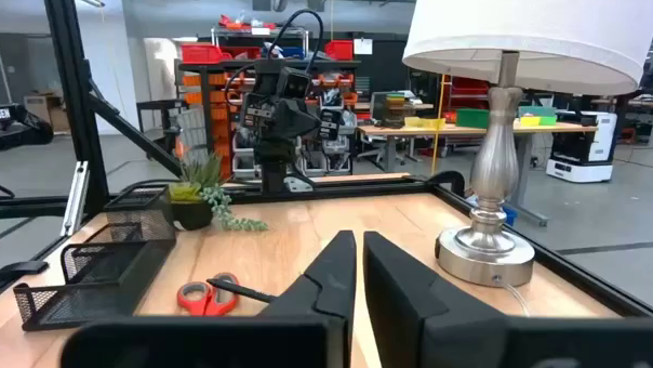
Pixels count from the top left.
the surface at (530,207) z-depth (m):
3.10
distance from camera to the surface at (346,90) (m):
2.32
straight-line distance the surface at (530,207) to the surface at (358,208) (m):
2.95
the surface at (151,68) farther than the surface at (436,334) by (m):
4.94
the surface at (411,146)-the surface at (594,268) closer to camera:
surface at (594,268)
estimated 3D distance, the surface at (411,146) to the surface at (594,268) (m):
2.90
depth of the surface at (358,208) (m):
0.73
